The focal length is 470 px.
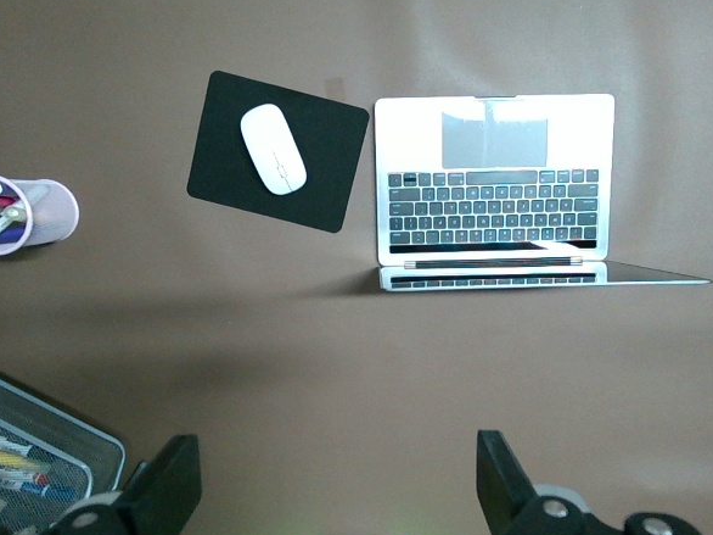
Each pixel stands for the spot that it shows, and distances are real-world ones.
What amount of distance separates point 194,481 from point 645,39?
68.9cm

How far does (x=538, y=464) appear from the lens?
0.660 m

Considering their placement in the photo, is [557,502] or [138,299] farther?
[138,299]

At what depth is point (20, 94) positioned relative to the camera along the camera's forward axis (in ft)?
1.974

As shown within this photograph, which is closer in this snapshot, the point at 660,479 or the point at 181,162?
the point at 181,162

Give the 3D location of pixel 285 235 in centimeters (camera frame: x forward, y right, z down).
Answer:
(62.1, -9.3, -4.2)

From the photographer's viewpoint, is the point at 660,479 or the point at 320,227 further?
the point at 660,479

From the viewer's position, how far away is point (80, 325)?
0.646m

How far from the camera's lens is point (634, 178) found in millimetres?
599

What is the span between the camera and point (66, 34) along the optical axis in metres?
0.590

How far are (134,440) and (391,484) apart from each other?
1.205ft

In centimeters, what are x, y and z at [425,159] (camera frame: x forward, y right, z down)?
(59.6, 8.8, -13.8)

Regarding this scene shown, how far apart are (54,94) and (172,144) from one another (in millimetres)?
159

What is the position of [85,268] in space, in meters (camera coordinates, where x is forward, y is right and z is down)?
(0.634, -0.360, 0.002)

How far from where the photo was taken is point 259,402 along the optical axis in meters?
0.656

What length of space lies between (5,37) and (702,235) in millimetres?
927

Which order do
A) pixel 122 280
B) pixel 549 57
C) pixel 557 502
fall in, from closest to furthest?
pixel 557 502 < pixel 549 57 < pixel 122 280

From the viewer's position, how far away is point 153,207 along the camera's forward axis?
0.620 meters

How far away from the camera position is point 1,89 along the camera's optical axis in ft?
1.974

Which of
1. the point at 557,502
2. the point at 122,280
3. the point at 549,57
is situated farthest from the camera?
the point at 122,280

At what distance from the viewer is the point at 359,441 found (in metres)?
0.661

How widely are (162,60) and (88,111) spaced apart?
0.116m

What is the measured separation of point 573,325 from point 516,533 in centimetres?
59.6
